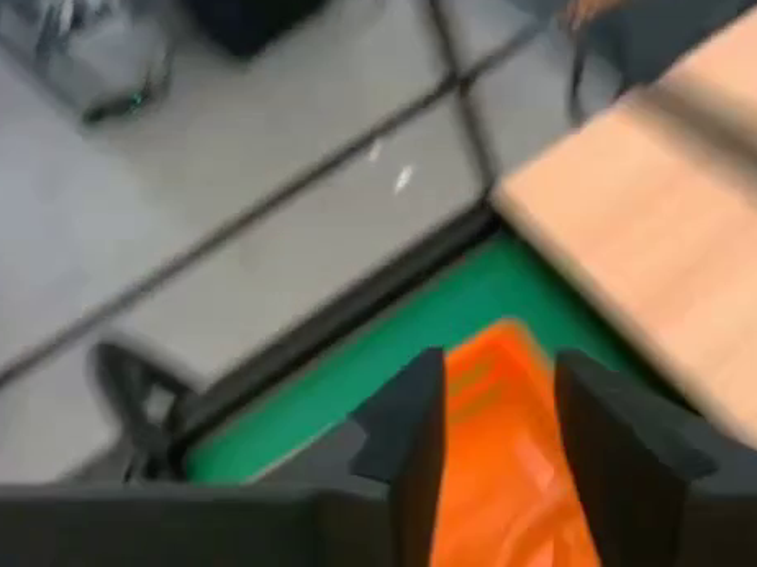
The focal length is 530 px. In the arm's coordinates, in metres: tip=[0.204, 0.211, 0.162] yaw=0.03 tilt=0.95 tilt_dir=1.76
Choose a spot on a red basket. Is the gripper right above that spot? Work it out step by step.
Red basket: at (502, 385)
Spot straight below the gripper: (554, 510)
Error right in the picture ~ -0.018 m
Error up in the picture ~ 0.056 m
Picture right, in the arm's axes = (cos(yaw), sin(yaw)) = (cos(0.03), sin(0.03)) = (1.000, 0.030)
Picture up, in the arm's axes = (-sin(yaw), cos(yaw)) = (-0.030, 1.000)
Move = error right * picture right + error up * picture up = -0.018 * (1.000, 0.030) + 0.056 * (-0.030, 1.000) = (-0.020, 0.055) m
Goal = tip + move = (0.204, 0.211) + (-0.020, 0.055) = (0.184, 0.266) m
Distance to move = sqrt((-0.020)**2 + 0.055**2) = 0.059 m
Lined up (within 0.02 m)? 0.059 >= 0.02, so no
